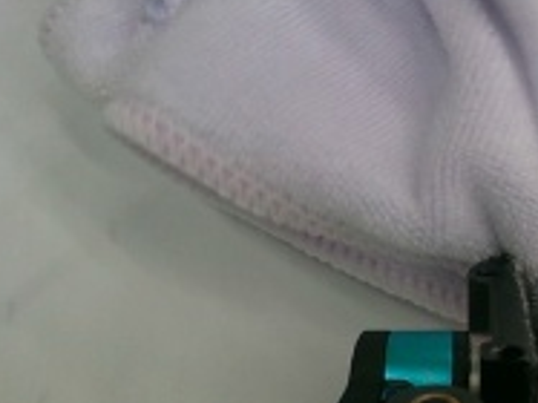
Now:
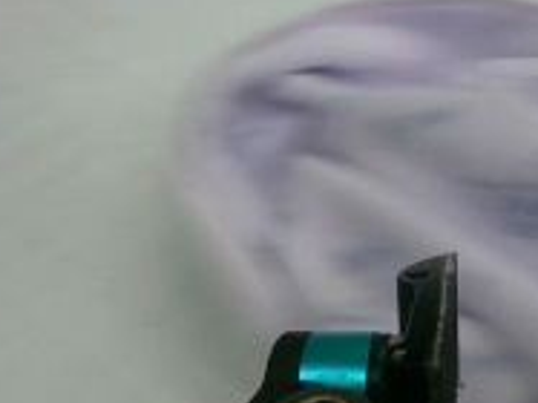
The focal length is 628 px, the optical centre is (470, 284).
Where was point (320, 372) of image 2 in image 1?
on the gripper
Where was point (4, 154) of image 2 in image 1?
out of view
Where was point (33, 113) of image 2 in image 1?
out of view
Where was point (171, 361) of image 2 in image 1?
out of view
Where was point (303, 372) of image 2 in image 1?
on the gripper
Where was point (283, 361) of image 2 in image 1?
on the gripper
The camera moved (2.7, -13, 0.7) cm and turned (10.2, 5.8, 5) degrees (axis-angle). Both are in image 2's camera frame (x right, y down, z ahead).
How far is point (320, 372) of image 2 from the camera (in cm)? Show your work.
In image 1: it moves with the camera, so can't triangulate
Depth ≈ 8.0 cm
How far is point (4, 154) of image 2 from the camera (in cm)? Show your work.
In image 1: out of view, so can't triangulate
Depth ≈ 24.3 cm
